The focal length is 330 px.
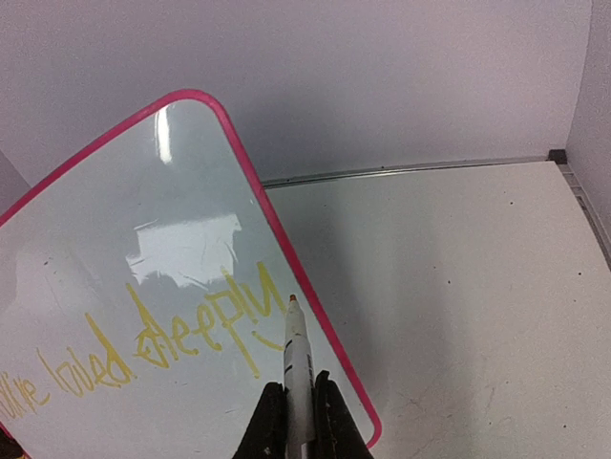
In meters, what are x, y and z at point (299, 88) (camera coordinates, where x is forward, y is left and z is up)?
(0.403, 0.000, 0.184)

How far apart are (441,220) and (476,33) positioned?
0.233 m

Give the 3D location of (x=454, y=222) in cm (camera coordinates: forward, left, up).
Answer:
(36.2, -18.5, 0.9)

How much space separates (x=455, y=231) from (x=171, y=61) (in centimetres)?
42.7

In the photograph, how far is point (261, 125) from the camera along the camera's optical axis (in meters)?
0.456

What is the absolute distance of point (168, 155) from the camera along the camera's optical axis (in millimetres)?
169

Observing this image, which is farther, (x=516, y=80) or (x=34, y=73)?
(x=34, y=73)

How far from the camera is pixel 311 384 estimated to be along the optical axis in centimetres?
9.0

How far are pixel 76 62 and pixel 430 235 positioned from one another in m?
0.568

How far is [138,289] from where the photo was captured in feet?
0.591

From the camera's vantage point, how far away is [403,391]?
261 mm

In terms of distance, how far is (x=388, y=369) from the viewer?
27.9 centimetres

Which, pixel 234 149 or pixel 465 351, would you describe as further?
pixel 465 351

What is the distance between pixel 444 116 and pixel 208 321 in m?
0.390

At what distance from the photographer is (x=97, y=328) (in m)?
0.182

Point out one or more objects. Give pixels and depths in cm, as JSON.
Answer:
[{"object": "marker", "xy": [296, 339], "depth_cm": 11.5}]

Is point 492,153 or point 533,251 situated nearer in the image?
point 533,251

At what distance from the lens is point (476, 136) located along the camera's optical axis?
41.1 cm
